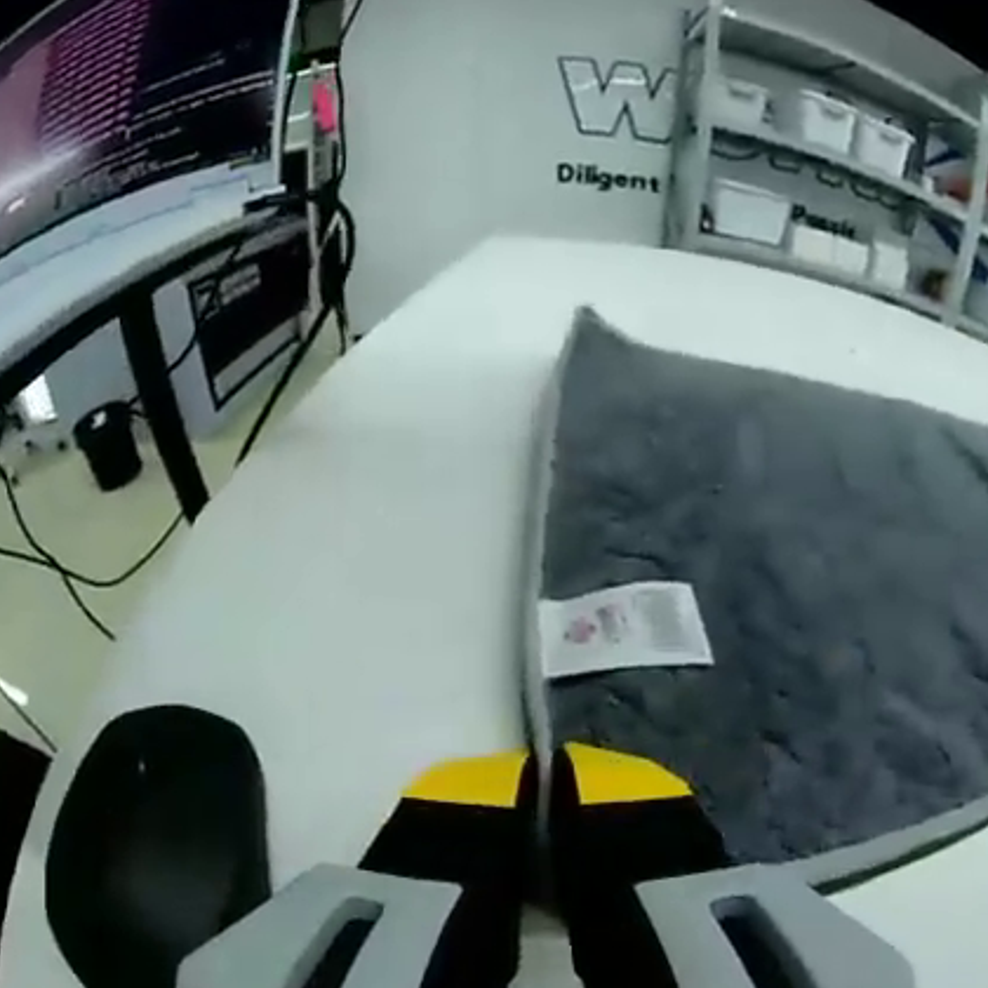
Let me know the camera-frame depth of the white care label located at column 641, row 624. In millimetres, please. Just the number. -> 153
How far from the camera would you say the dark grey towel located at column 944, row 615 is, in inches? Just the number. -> 6.3
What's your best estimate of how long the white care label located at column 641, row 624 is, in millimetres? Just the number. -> 52
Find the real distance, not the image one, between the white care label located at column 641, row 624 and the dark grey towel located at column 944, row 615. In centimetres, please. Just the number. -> 14.1
